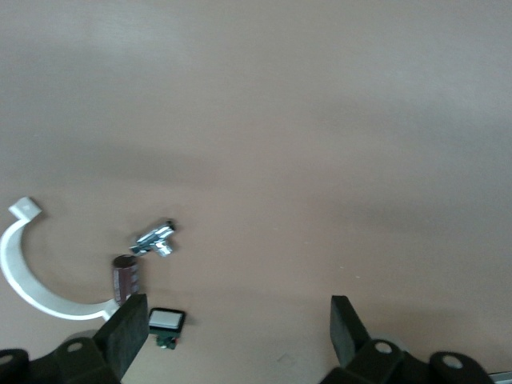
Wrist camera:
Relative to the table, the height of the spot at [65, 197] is 0.0cm.
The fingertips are 21.2cm off the table.
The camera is 34.2cm above the table.
